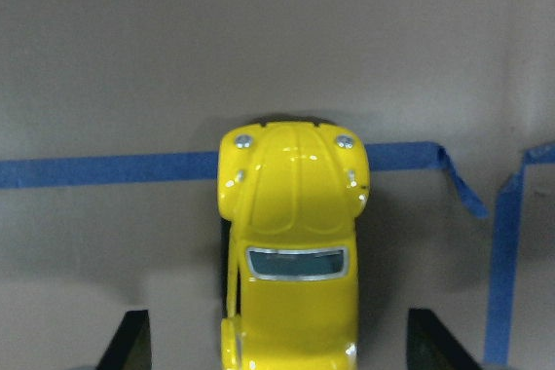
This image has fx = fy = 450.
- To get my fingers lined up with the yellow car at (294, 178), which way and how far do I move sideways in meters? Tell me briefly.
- Just about 0.003 m to the right.
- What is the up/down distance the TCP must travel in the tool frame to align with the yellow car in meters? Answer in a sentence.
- Jog 0.053 m up.
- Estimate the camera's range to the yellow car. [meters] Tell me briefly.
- Around 0.140 m.
